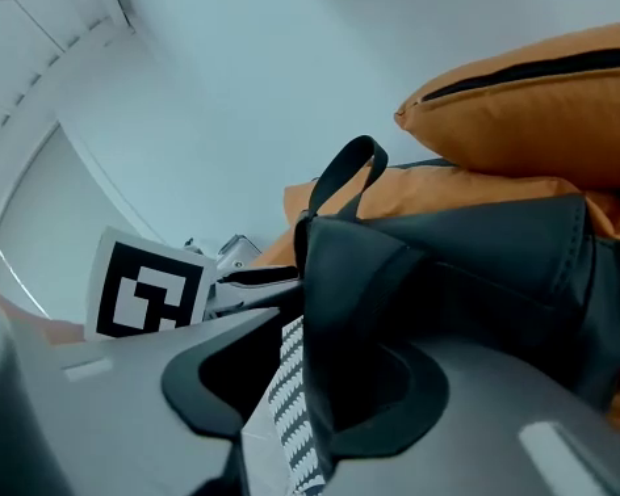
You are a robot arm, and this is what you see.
> What is the depth value of the spot at pixel (222, 116)? (in m) Tell me briefly.
Close to 0.971 m.
> Estimate the distance from the camera to the spot at pixel (147, 126). (in m) Tell me briefly.
The depth is 1.146 m.
> Is the distance from the camera to the spot at pixel (150, 162) greater than the distance to the spot at pixel (461, 154)? Reply YES or NO.
YES
> Where along the depth axis is the spot at pixel (484, 122), counting from the camera? (in m) Tell me briefly.
Its depth is about 0.102 m.
> What distance is the spot at pixel (239, 176) from the camera at? (in m) Tell me briefly.
I'd estimate 1.445 m.
> What's the range from the camera to the spot at pixel (238, 179)? (in m) Tell me briefly.
Depth: 1.488 m.
> Q: distance between the spot at pixel (222, 116) and the spot at pixel (150, 162)? (in m) Tell me briefly.
Looks like 0.829 m.
> Q: distance between the spot at pixel (239, 176) and the spot at pixel (461, 154)? (in m) Tell me briefly.
That's roughly 1.554 m.
